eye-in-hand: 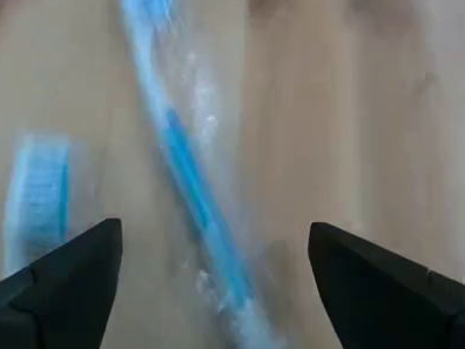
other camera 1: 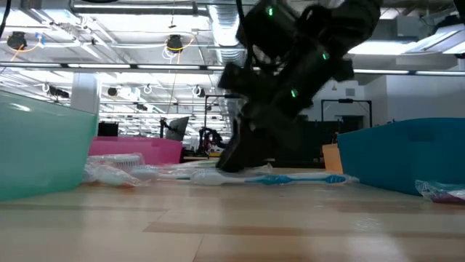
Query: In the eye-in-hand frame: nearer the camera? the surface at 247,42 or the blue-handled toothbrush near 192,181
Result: the blue-handled toothbrush near 192,181
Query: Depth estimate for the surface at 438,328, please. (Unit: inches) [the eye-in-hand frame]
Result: 2.6 inches
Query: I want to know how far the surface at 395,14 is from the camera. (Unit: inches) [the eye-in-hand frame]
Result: 6.9 inches
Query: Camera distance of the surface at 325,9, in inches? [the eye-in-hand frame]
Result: 6.4 inches
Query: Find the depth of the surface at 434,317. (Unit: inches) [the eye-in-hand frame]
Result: 2.6 inches
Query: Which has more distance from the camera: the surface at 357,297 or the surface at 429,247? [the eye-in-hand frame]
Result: the surface at 429,247
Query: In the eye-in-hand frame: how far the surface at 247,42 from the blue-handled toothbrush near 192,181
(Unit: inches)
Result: 2.4 inches
